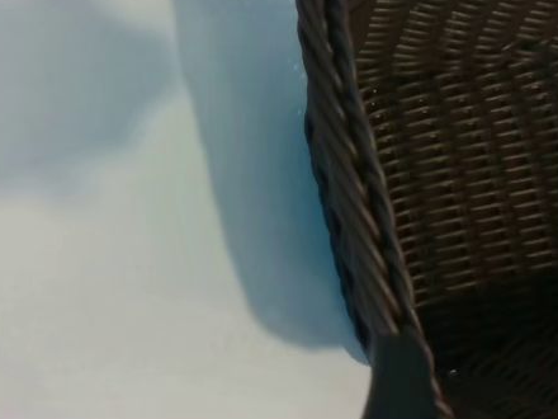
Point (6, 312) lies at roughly 12 in from the camera.
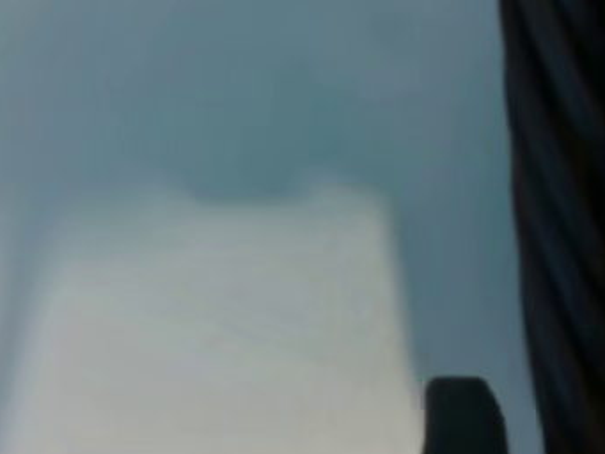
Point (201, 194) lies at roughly 8 in from the camera.
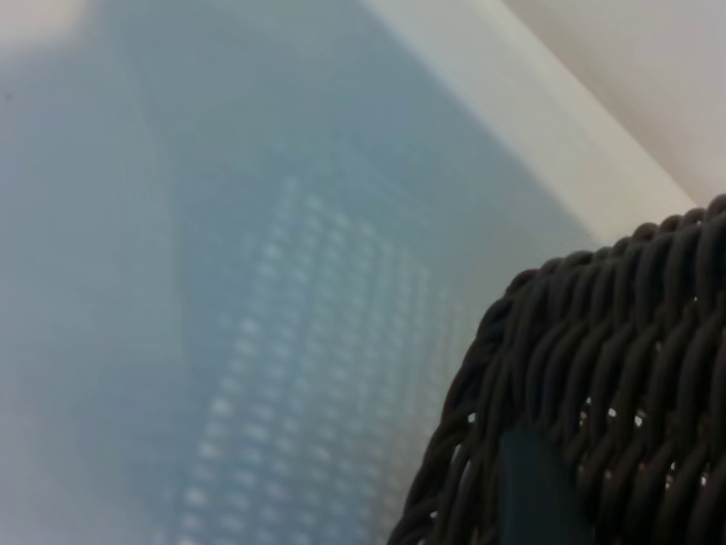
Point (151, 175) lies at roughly 8 in from the camera.
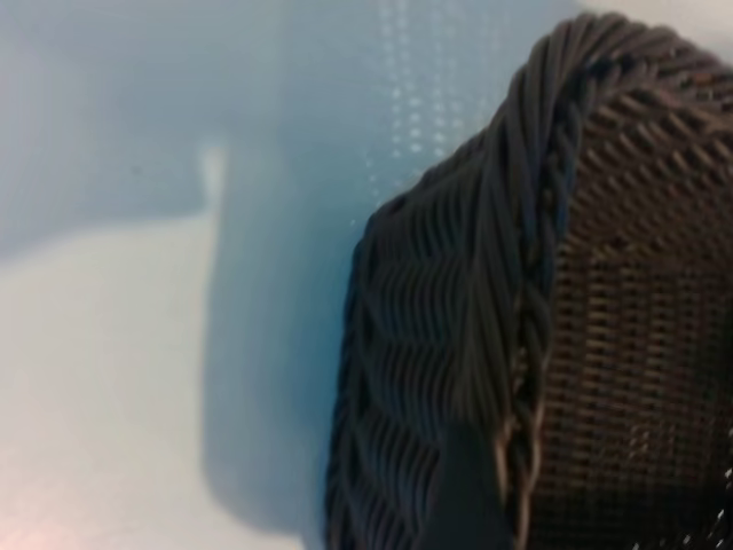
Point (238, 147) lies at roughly 9 in from the camera.
